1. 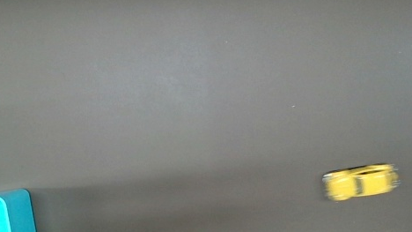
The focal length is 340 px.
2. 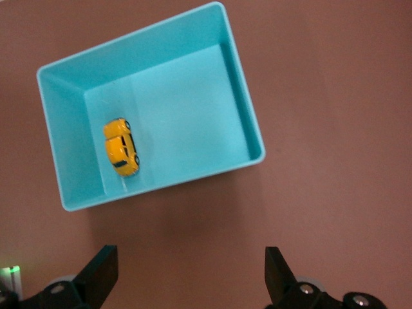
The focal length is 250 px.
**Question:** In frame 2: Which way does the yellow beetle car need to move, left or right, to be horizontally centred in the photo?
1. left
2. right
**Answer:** 2. right

